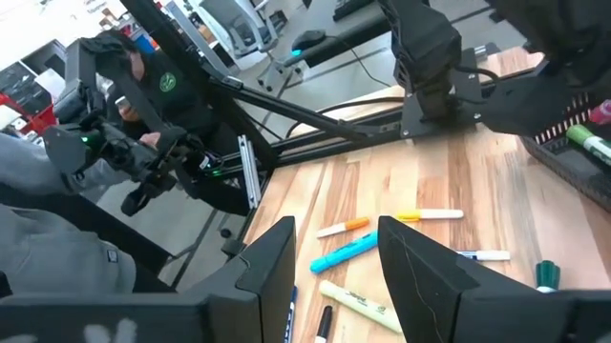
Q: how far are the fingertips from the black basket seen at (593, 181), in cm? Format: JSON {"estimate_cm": 32.6}
